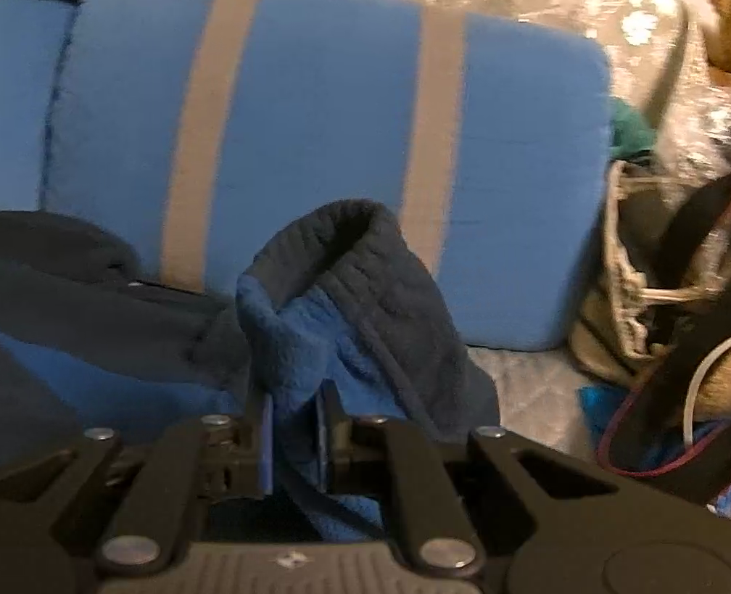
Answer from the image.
How much greater is the camera distance to the spot at pixel x=668, y=376 than to the spot at pixel x=386, y=373?
Options: 24cm | 13cm
=> 24cm
What's the distance from my viewpoint to the spot at pixel x=604, y=216?
Options: 102cm | 434cm | 49cm | 210cm
=> 49cm
I need to know if the bed at x=530, y=377 is closer than 40cm to the camera.
Options: No | Yes
=> No
the depth at the navy cuff at x=327, y=238?
Options: 125cm | 66cm | 34cm | 18cm
=> 18cm
